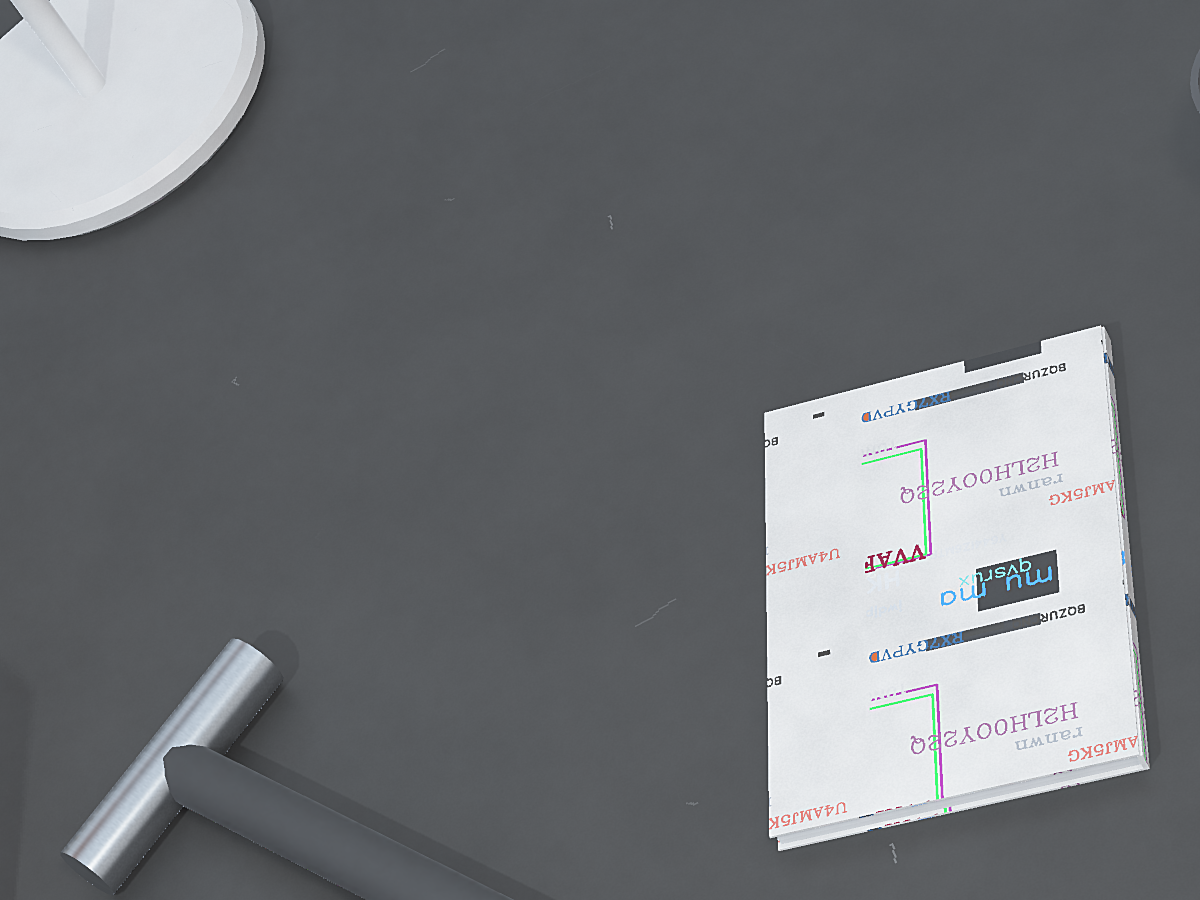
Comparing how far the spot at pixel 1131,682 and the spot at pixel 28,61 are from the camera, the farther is the spot at pixel 28,61.
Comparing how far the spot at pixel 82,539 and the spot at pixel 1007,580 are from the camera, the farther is the spot at pixel 82,539.
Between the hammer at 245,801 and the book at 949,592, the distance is 0.28 m.
